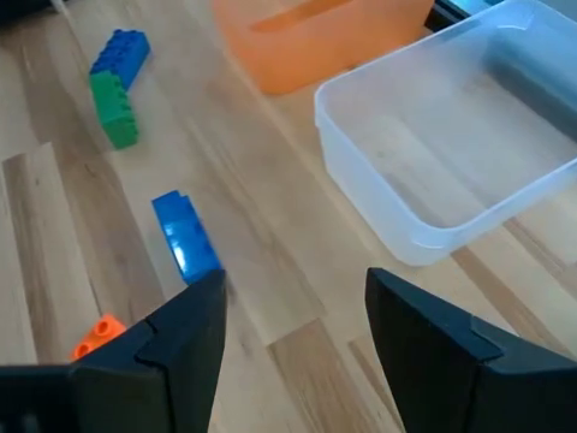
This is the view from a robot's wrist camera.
> what is distance between the spot at 329,303 and the worktop at pixel 16,217
Measure in mm. Reply in plain English.
The actual distance between the spot at 329,303 and the worktop at pixel 16,217 is close to 249mm.
> From the camera, how far is the spot at 560,196 (mm)? Reply in plain English.
From the look of it, the spot at 560,196 is 279mm from the camera.
> Give an estimate of the distance between the spot at 81,160 and the spot at 560,196. Measure in mm. Reply in plain English.
From the spot at 81,160 to the spot at 560,196 it is 366mm.
> How far is the worktop at pixel 16,217 from me, looking through this camera (mm)? Reply in plain English.
The worktop at pixel 16,217 is at a depth of 290mm.
> Find the real distance, not the image one, between the spot at 361,300 and the spot at 432,373. Measure in mm. Reply in plain English.
The straight-line distance between the spot at 361,300 and the spot at 432,373 is 178mm.
> Find the distance between the spot at 361,300 and the camera. Measure in mm. Reply in plain English.
The estimated depth of the spot at 361,300 from the camera is 248mm.
> In this image, which is closer: the spot at 329,303 or the spot at 186,116? Reply in plain English.
Between the spot at 186,116 and the spot at 329,303, the nearer to the camera turns out to be the spot at 329,303.
> Depth ordering question: the spot at 301,100 in front of the spot at 432,373 relative to the camera? Return a boolean.
false
